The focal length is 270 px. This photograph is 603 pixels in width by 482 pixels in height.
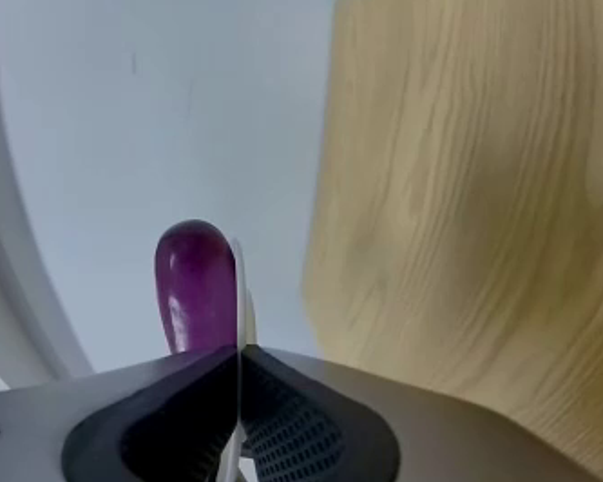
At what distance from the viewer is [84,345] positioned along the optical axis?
59.7 cm

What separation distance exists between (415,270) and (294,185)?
0.970 feet

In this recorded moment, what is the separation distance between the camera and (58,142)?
1.109 feet

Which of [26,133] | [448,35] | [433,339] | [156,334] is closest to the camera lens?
[448,35]

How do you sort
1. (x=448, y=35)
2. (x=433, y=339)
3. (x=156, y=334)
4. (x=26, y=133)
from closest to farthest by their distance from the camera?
(x=448, y=35) < (x=433, y=339) < (x=26, y=133) < (x=156, y=334)

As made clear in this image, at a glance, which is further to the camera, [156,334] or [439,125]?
[156,334]

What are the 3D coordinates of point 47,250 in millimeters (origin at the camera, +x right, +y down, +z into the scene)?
(-536, 36, 432)

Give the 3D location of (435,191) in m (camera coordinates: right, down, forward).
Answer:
(0.121, -0.042, 0.240)

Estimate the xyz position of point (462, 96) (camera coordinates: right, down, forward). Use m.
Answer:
(0.133, -0.109, 0.194)

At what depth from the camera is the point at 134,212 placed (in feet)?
1.47

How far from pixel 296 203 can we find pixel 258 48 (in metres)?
0.29

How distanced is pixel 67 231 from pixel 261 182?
41.1 centimetres

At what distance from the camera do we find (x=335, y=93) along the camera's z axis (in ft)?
1.33

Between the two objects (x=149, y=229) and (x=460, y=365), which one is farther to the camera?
(x=149, y=229)

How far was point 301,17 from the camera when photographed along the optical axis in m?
0.36

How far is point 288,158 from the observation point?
1.563 feet

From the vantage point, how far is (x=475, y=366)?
0.658ft

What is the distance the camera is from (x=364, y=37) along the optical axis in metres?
0.30

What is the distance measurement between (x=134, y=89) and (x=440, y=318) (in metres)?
0.50

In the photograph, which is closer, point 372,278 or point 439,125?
point 439,125

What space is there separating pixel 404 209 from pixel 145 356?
29.34 inches

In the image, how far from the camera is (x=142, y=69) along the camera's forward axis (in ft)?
1.08

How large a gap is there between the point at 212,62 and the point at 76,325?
2.330ft
